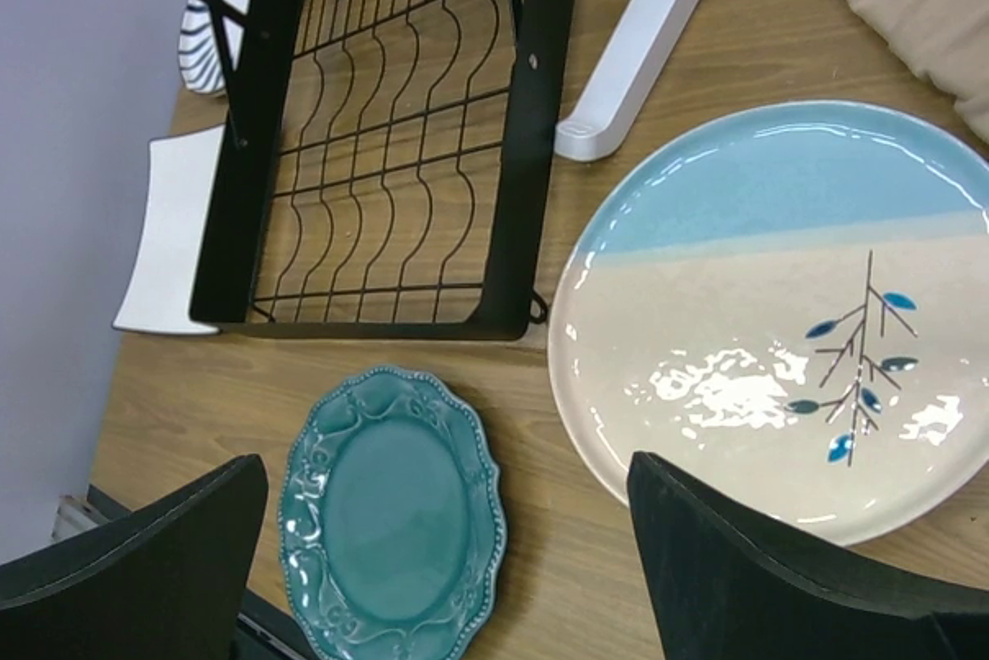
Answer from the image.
How far left or right of the fingertips is the teal plate at (390, 506) (centimeters)? Answer in a sentence.
I'd say 4.6 centimetres left.
What's the approach-axis offset to the teal plate at (390, 506) from the fingertips (centimeters)? Tell me briefly.
13.5 centimetres forward.
